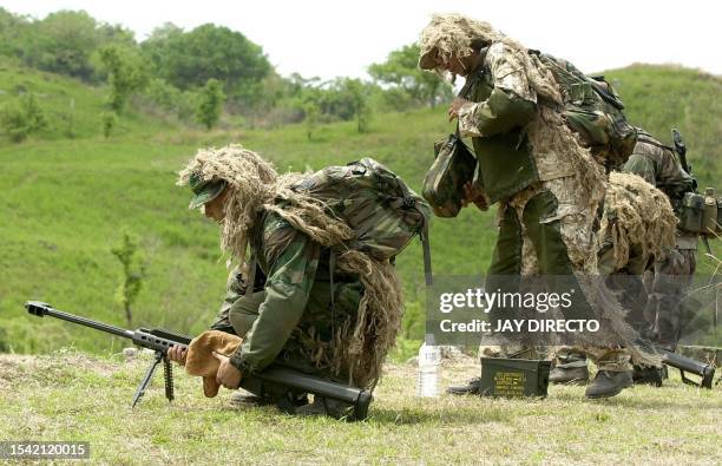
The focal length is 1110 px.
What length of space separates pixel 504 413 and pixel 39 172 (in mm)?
41615

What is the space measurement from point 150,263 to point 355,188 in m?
31.5

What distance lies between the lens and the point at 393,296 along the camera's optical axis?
6184 millimetres

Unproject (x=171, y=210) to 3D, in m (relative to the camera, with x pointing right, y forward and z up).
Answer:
(-7.31, 42.66, 0.86)

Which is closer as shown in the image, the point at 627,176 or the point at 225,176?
the point at 225,176

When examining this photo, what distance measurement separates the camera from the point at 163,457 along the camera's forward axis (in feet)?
15.4

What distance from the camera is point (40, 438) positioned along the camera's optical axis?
5031 millimetres

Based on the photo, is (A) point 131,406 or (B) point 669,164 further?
(B) point 669,164

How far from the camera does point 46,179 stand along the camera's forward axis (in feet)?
145

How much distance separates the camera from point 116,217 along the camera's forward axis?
41.6m

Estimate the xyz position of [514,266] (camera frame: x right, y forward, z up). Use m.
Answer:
(1.02, 7.35, -0.22)

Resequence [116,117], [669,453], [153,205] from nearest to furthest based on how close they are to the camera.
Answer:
[669,453], [153,205], [116,117]

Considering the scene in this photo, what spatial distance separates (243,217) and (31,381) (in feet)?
7.01

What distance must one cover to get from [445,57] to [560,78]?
2.47ft

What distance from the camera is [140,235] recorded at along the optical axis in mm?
39250

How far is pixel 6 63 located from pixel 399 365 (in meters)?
73.4

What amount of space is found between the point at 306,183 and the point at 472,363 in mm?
4267

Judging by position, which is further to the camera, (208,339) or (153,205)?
(153,205)

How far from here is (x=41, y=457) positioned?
4559mm

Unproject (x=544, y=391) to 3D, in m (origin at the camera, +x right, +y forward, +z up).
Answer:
(1.17, 7.07, -1.01)

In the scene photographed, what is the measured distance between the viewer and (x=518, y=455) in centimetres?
491

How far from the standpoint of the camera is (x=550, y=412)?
6.33 metres

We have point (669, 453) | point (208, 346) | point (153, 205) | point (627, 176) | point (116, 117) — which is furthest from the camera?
point (116, 117)
